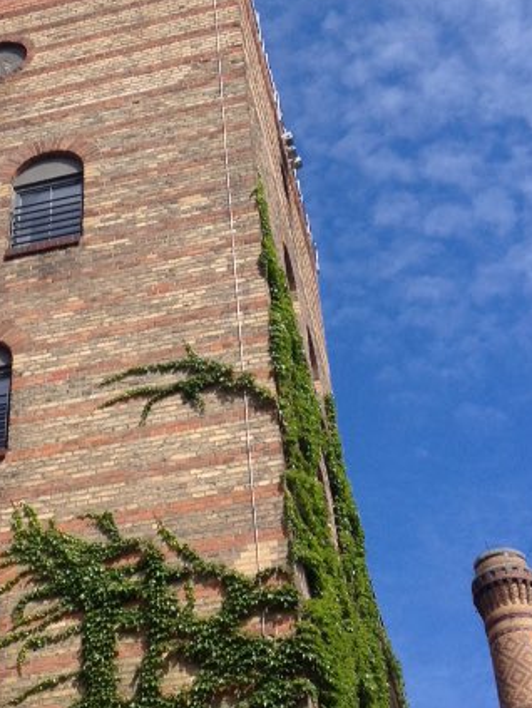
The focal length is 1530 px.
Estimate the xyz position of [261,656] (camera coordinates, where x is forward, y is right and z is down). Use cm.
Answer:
(1396, -5, 273)

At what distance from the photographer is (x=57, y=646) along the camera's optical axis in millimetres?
14536

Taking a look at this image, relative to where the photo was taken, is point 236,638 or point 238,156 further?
point 238,156

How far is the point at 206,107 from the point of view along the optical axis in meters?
19.8

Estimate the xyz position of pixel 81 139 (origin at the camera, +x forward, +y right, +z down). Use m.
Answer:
(19.97, -2.43, -2.82)

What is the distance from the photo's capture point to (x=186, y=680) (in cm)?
1404

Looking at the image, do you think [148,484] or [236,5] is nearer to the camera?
[148,484]

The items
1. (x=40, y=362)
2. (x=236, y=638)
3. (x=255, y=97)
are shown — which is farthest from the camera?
(x=255, y=97)

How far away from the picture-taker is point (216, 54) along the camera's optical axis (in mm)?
20528

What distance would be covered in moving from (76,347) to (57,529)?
2585 mm

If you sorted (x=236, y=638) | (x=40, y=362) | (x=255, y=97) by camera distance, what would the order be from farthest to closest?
(x=255, y=97) → (x=40, y=362) → (x=236, y=638)

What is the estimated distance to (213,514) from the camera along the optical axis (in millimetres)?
15226

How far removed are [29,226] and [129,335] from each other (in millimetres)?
2865

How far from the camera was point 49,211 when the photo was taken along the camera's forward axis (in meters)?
19.4

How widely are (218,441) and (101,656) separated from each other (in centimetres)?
270

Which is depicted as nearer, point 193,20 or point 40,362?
point 40,362

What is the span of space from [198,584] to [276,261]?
443cm

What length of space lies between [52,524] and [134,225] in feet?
14.8

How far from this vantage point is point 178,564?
14863 mm

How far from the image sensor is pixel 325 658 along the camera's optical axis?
14.0 m

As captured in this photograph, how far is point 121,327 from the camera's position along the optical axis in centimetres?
1736

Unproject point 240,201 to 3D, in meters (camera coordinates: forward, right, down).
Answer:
(18.52, -0.32, -1.84)

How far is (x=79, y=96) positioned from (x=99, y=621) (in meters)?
8.67
